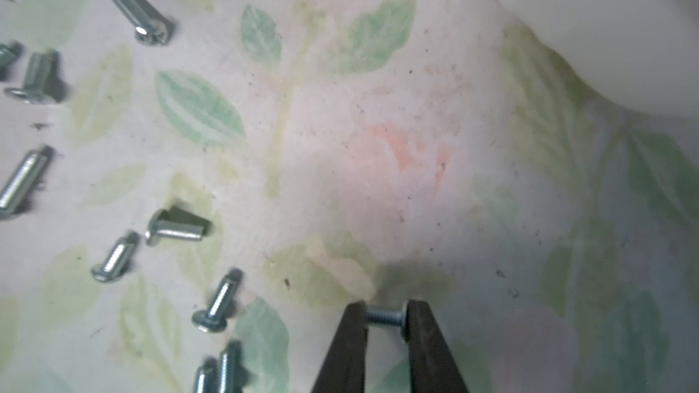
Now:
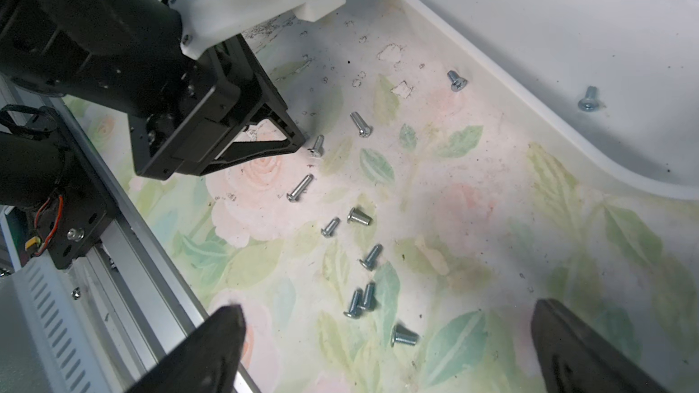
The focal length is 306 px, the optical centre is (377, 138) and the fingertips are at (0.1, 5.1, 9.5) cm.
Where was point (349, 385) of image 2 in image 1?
out of view
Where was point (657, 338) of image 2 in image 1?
[689, 322]
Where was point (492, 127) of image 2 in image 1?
out of view
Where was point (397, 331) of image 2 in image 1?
out of view
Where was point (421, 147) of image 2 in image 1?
[292, 56]
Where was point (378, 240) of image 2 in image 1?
[232, 261]
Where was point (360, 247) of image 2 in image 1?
[197, 281]
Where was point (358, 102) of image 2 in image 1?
out of view
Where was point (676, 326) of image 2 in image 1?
out of view
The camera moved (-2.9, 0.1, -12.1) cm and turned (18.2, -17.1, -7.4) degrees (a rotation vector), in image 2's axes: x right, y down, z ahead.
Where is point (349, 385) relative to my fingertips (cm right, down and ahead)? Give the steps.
In image 1: out of view, so can't triangulate
Estimated depth ≈ 20.3 cm
Right of the camera ≈ -1.9 cm
Down from the camera ≈ 15.3 cm
From the fingertips = (right, down, depth) - fingertips = (-1.9, 15.3, 20.3) - (0.1, 5.1, 9.5) = (-2.0, 10.2, 10.8) cm
Between the fingers? no
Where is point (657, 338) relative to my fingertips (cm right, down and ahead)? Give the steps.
In image 1: (689, 322)
Lens distortion: small
Without the rotation = (689, 322) rotated by (-18.2, 17.1, 7.4) degrees = (1203, 848)
Parallax in x = 1203 - 657 = 546 px
Pixels from centre = 1203 - 377 = 826 px
Depth = (focal length * move right - pixels from centre * move ahead) / parallax = (306 * (-2.9) - 826 * (-12.1)) / 546 = (-887.4 - (-9994.6)) / 546 = 9107.2 / 546 = 16.7 cm
Right of the camera ≈ 15.4 cm
Down from the camera ≈ 10.2 cm
From the fingertips = (right, down, depth) - fingertips = (15.4, 10.2, 16.7) - (0.1, 5.1, 9.5) = (15.3, 5.1, 7.2) cm
Between the fingers? no
